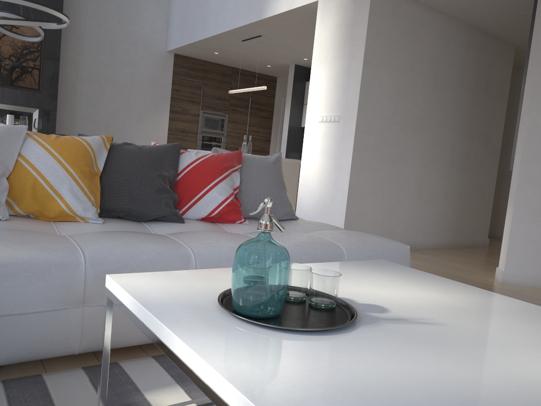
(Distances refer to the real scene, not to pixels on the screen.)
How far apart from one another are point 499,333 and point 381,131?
367 centimetres

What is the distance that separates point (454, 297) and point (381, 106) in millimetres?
3416

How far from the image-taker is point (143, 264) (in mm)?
1705

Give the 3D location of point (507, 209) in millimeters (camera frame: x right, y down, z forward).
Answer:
(1969, 50, 3884)

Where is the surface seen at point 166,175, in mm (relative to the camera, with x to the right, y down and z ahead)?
(-533, -139, 2392)

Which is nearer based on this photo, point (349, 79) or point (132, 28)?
point (349, 79)

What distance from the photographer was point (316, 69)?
487cm

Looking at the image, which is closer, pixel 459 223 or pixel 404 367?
pixel 404 367

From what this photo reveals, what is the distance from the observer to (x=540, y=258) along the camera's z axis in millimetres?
3749

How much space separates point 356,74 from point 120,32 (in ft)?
16.1

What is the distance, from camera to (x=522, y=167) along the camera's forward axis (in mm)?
3727

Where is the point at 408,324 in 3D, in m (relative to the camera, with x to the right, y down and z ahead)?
(0.32, 0.28, 1.09)

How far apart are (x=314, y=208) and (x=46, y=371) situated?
3.49 m

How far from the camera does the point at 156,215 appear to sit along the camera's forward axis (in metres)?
2.29

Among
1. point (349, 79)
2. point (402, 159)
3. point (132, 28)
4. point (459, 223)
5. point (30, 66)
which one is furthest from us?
point (132, 28)

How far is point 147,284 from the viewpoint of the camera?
3.92 feet

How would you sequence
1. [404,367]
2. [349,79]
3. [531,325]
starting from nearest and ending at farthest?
[404,367] < [531,325] < [349,79]

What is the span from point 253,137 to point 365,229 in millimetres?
5182

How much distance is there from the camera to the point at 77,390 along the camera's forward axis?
58.1 inches

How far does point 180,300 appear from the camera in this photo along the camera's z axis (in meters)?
1.09

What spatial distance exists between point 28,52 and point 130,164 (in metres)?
5.51

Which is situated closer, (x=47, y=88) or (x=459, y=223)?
(x=459, y=223)

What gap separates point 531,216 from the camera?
12.3 feet
